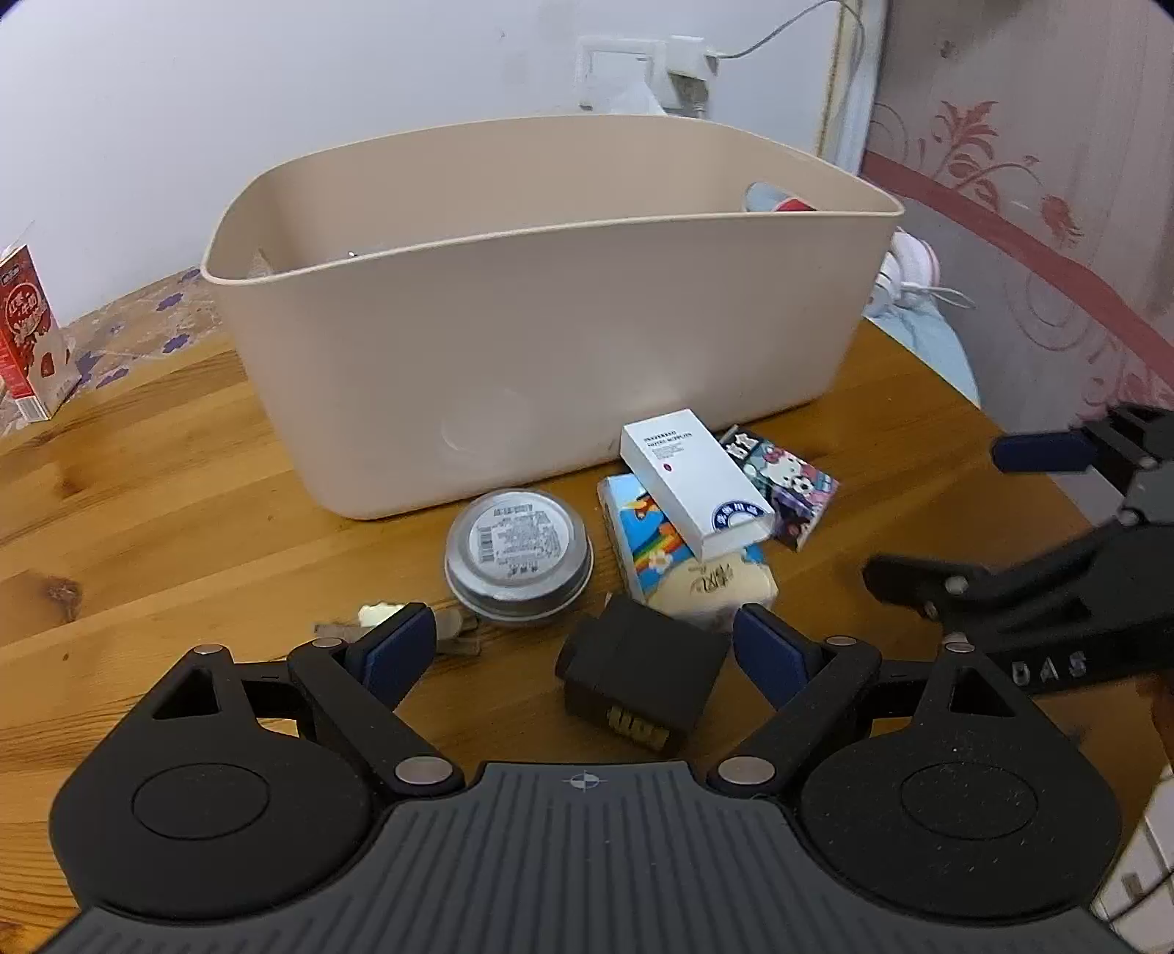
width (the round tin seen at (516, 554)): 5.3 centimetres.
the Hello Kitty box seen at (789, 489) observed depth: 20.6 centimetres.
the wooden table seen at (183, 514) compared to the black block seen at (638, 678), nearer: The black block.
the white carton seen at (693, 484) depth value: 18.5 centimetres.
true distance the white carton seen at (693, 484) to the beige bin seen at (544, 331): 7.2 centimetres.
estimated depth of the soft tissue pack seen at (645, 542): 18.9 centimetres.
